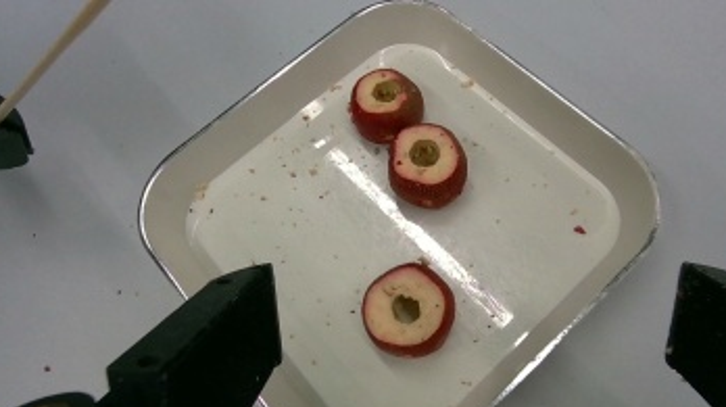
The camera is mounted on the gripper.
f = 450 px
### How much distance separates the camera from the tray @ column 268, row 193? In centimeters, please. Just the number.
18.4

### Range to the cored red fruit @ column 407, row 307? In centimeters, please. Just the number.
14.8

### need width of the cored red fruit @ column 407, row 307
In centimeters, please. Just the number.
2.9

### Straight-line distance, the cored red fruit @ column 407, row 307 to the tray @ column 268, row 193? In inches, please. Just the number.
3.2

